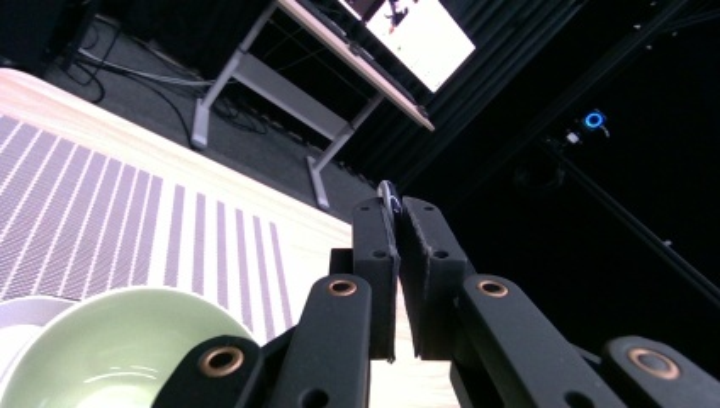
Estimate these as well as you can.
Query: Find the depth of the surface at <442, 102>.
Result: Looks like 2.55 m.
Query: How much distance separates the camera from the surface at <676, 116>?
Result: Looks like 1.32 m.
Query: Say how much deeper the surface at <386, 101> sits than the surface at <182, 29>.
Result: Estimated 0.50 m.
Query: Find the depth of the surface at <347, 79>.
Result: I'd say 2.18 m.
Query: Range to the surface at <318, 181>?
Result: I'd say 2.24 m.
